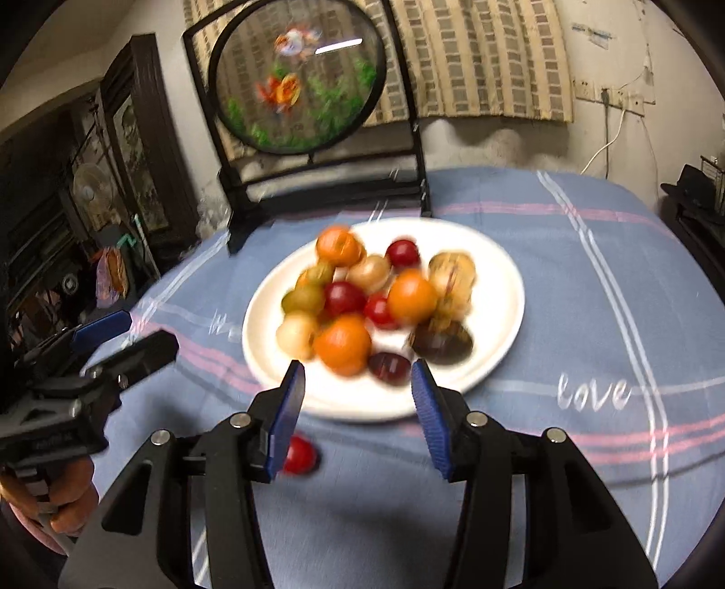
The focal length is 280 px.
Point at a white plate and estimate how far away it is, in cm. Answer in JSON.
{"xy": [363, 397], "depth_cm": 19.1}
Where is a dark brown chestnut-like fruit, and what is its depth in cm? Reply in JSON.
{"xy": [439, 340], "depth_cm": 18.6}
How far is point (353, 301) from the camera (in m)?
0.235
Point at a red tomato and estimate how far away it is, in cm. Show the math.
Position in the image: (376, 311)
Edges: (370, 295), (386, 330)
Size in pixels = sqrt((386 - 370)^2 + (330 - 295)^2) = 38 px
Real size: about 3.1 cm
Depth = focal length * real size / size in pixels = 280 * 3.1 / 38 = 22.8 cm
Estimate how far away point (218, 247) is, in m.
0.486
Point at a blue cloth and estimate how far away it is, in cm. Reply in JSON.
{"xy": [331, 522], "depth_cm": 13.1}
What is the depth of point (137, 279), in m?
1.504
